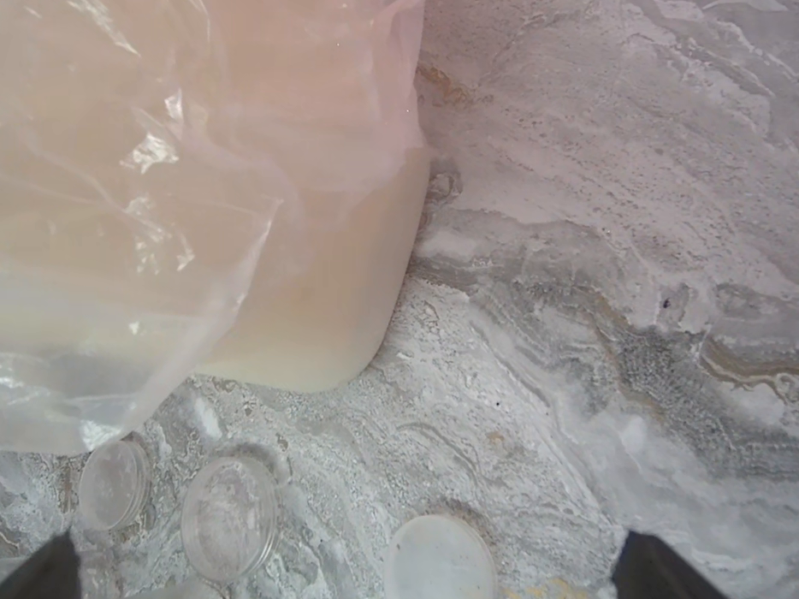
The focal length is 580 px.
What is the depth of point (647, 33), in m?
0.335
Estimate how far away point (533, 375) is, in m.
0.304
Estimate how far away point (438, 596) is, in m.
0.290
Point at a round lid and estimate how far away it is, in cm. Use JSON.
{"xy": [441, 572], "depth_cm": 29.3}
